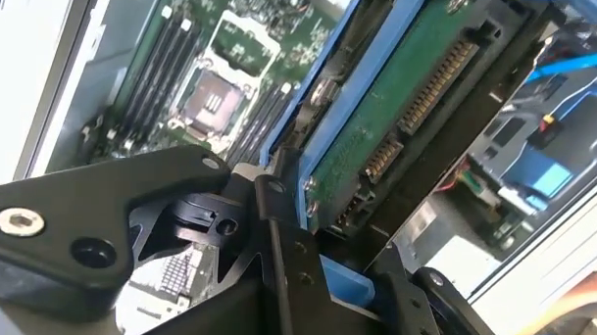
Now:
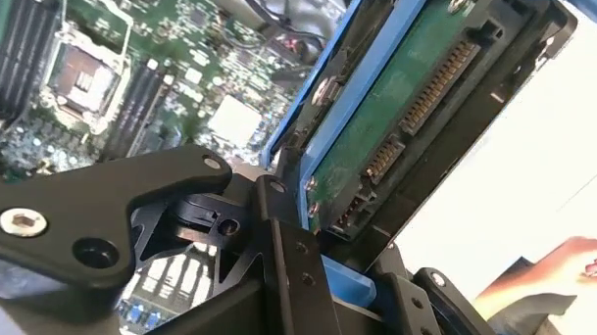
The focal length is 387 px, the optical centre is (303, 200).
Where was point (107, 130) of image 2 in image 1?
[227, 149]
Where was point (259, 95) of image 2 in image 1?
hidden
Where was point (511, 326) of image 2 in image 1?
[554, 330]
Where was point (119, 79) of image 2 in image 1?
[247, 101]
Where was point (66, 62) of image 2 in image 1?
[199, 85]
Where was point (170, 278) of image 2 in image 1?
hidden
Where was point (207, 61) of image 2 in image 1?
hidden
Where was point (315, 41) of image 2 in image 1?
hidden
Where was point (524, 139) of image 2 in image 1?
out of view
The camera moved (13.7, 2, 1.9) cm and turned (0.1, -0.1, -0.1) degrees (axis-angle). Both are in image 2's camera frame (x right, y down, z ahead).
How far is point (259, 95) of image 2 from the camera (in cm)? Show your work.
Match in image 1: hidden, so can't triangulate
Depth ≈ 42.7 cm
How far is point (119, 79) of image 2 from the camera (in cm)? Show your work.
Match in image 1: (247, 101)
Lens distortion: small
With the camera's turn undone = (247, 101) rotated by (-0.1, 0.1, 0.1) degrees = (248, 102)
Disparity in x = 248 − 119 = 129 px
Pixels from centre = 248 − 303 = -55 px
Depth = (focal length × move right − pixels from centre × move ahead) / disparity = (387 × 13.7 − (-55) × 1.9) / 129 = (5301.9 − (-104.5)) / 129 = 5406.4 / 129 = 41.9 cm
